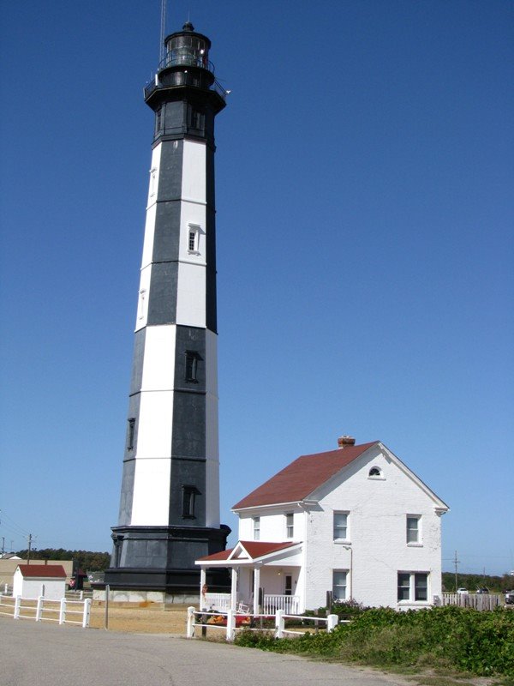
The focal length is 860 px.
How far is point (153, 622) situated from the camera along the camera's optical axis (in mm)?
29344

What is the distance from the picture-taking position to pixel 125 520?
35.5 m

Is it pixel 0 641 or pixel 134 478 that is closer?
pixel 0 641

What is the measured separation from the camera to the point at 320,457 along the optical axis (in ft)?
115

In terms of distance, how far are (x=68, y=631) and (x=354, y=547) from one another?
37.3ft

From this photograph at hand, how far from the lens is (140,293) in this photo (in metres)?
38.0

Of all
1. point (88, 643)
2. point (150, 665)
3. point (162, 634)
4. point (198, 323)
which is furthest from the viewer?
point (198, 323)

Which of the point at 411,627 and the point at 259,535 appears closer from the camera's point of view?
the point at 411,627

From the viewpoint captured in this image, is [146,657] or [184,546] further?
[184,546]

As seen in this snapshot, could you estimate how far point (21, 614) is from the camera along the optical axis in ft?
105

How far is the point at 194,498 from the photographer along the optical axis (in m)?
35.3

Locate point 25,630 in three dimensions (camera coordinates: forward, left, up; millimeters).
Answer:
(23078, 6244, -7745)

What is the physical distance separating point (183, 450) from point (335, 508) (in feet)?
25.2

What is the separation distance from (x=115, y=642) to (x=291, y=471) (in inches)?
655

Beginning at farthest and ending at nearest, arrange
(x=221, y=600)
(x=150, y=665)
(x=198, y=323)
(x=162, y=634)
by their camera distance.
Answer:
(x=198, y=323), (x=221, y=600), (x=162, y=634), (x=150, y=665)

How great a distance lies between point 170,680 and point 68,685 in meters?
1.68

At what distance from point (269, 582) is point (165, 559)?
541cm

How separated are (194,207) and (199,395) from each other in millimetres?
8425

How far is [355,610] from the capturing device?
1102 inches

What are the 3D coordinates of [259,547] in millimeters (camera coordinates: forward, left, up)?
(29688, -104, -7083)

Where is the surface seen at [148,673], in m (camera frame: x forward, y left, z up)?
(14.09, 1.78, -5.43)

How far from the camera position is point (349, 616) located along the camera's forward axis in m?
26.8

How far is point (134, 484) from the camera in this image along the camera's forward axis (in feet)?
116
